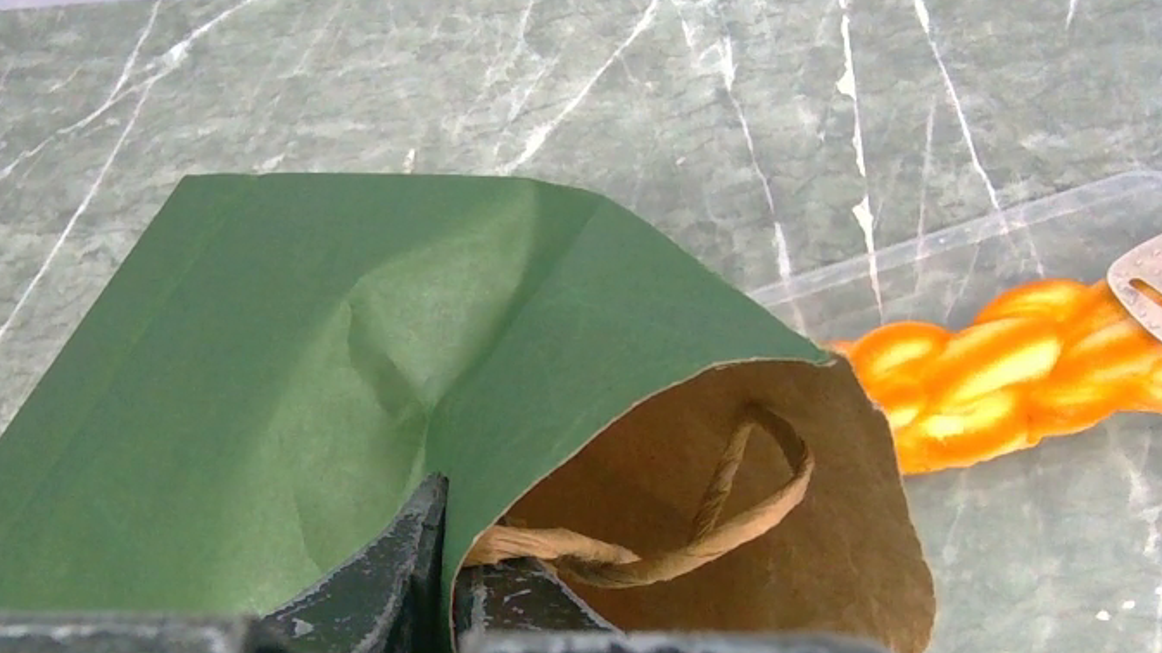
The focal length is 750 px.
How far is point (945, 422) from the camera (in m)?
0.28
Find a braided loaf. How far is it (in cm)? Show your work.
Position in the image: (1005, 382)
Endpoints: (1012, 291), (1039, 439)
Size in pixels = √((1039 - 1012)² + (439 - 291)²) = 150 px
True size ≈ 6.2 cm
Distance = focal length · true size / size in pixels = 750 · 6.2 / 150 = 31.0 cm
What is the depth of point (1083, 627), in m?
0.29
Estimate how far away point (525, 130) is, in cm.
38.6
